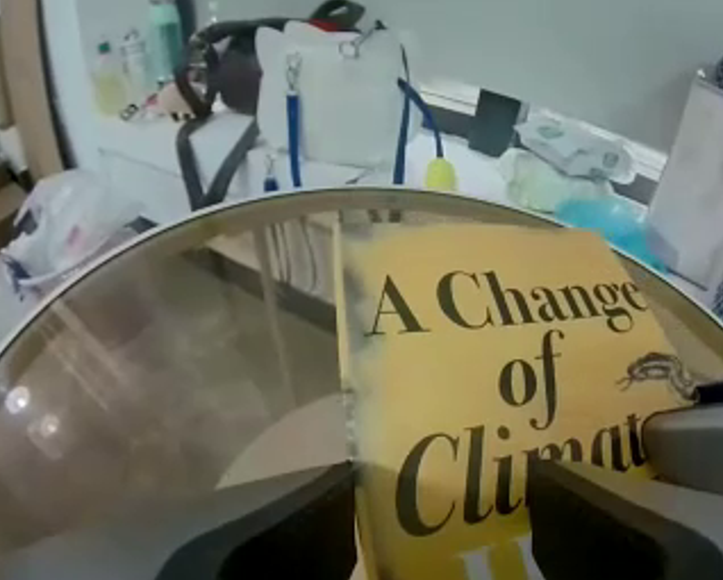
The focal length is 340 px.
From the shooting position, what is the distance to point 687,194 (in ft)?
0.970

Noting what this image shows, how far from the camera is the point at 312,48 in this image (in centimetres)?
39.7

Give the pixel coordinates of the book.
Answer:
[503, 369]

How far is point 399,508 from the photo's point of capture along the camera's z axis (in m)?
0.094

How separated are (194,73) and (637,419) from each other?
877 millimetres

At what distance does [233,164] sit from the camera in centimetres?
54.4

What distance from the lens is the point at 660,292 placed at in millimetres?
246

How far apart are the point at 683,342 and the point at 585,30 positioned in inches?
17.21

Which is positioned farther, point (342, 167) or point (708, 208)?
point (342, 167)

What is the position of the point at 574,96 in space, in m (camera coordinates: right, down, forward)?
(0.304, -0.297, 0.408)

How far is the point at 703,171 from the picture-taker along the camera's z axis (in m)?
0.270

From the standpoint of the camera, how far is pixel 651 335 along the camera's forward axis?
5.06 inches

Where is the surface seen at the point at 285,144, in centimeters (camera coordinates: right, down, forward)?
(-11.6, -21.1, 49.1)

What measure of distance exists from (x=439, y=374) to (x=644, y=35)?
1.755 feet

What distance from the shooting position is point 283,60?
417 millimetres

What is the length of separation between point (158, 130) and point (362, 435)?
0.786 m

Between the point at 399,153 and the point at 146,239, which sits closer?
the point at 146,239

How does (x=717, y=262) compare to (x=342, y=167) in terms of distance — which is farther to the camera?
(x=342, y=167)
